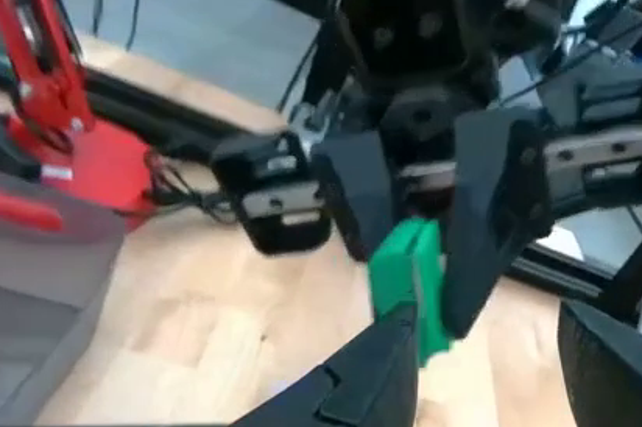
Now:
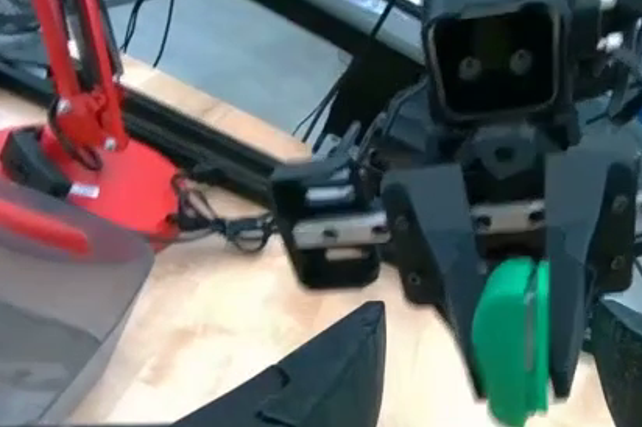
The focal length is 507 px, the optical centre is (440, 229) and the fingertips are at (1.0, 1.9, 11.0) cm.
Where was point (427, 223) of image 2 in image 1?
[350, 188]
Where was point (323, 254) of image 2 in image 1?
[279, 221]
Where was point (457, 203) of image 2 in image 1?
[377, 167]
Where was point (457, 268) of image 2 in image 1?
[376, 228]
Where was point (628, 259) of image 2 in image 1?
[545, 207]
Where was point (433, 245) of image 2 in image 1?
[355, 208]
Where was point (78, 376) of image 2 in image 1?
[59, 346]
